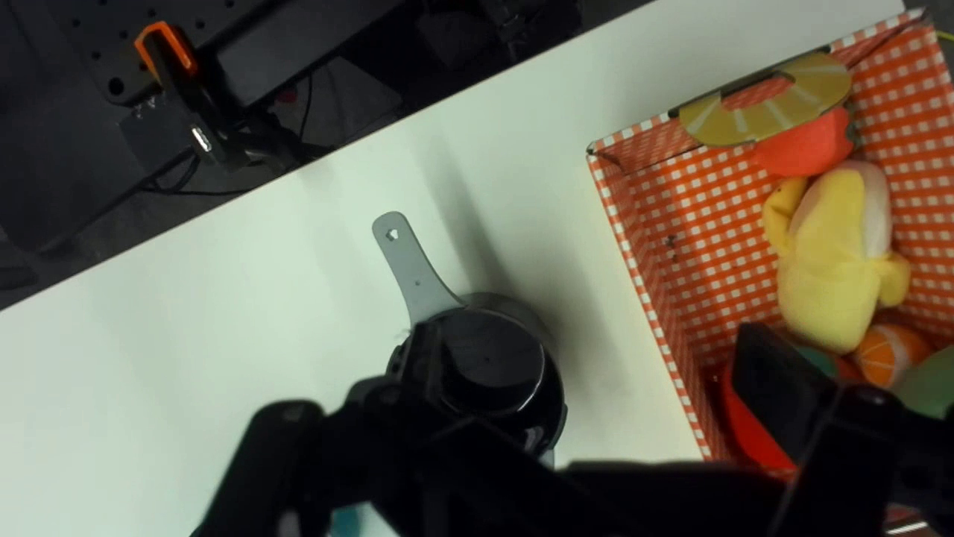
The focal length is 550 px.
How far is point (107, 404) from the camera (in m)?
0.482
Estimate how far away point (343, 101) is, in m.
1.161
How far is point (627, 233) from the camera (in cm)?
31.5
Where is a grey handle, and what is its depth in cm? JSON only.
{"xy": [428, 297], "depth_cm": 35.3}
